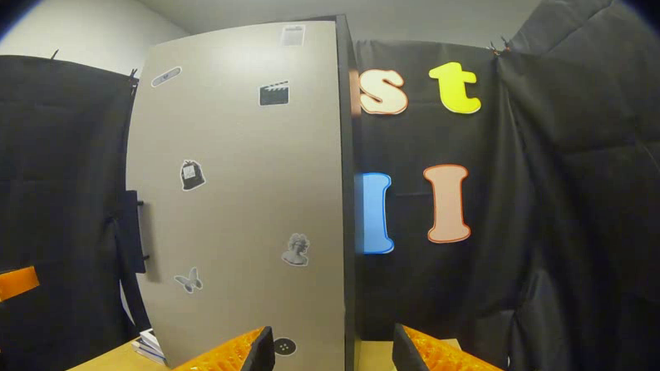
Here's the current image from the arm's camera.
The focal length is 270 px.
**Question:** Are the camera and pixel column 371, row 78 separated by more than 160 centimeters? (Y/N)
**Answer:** N

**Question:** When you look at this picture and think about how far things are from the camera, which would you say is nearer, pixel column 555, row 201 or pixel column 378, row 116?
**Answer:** pixel column 555, row 201

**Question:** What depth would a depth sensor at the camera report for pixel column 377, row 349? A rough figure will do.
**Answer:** approximately 64 centimeters

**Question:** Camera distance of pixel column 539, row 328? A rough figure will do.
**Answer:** approximately 46 centimeters

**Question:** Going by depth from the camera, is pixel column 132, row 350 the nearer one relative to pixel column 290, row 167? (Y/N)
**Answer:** N

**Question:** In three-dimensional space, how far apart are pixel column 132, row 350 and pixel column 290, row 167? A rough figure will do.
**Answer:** approximately 95 centimeters

